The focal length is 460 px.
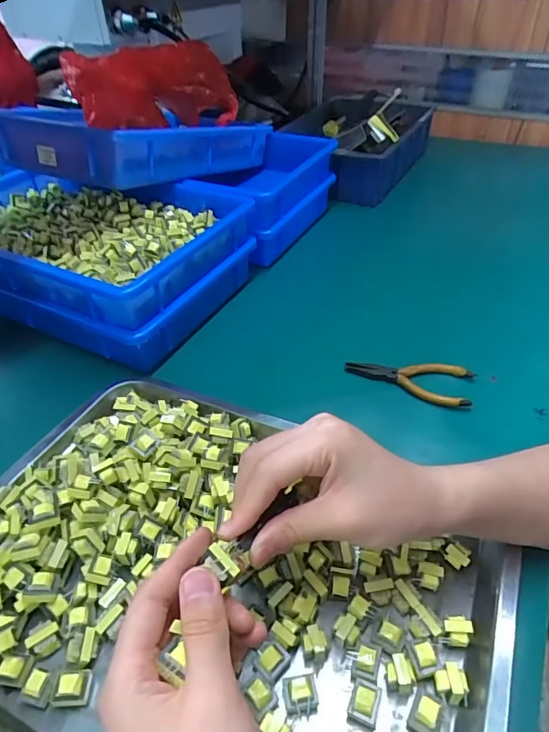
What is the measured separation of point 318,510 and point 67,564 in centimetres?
20.1

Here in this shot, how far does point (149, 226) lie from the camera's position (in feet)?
1.880

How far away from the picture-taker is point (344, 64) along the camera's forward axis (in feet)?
3.658

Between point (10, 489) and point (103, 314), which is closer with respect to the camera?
point (10, 489)

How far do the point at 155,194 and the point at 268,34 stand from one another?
84.5cm

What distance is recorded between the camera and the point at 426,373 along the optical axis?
48.5cm

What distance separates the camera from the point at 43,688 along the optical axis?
0.276 meters

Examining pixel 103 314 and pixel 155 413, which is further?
pixel 103 314

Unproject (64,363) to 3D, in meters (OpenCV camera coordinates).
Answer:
(-0.270, -0.003, 0.595)

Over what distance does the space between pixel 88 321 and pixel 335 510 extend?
13.56 inches

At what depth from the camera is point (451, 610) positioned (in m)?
0.319

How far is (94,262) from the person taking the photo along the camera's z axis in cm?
52.2

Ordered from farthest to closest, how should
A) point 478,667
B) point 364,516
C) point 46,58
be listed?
1. point 46,58
2. point 478,667
3. point 364,516

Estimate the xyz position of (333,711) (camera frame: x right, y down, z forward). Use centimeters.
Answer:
(3.5, 20.9, 27.9)

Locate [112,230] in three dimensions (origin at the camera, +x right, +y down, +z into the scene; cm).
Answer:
(-20.3, -16.9, 58.0)

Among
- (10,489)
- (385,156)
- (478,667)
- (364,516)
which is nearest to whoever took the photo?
(364,516)

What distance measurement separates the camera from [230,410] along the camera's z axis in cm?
43.2

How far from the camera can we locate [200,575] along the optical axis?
0.228 m

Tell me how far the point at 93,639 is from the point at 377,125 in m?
0.879

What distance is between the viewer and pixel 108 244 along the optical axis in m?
0.540

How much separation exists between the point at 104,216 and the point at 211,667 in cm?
55.0

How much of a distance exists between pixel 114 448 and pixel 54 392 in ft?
0.829

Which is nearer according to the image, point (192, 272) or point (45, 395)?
point (192, 272)
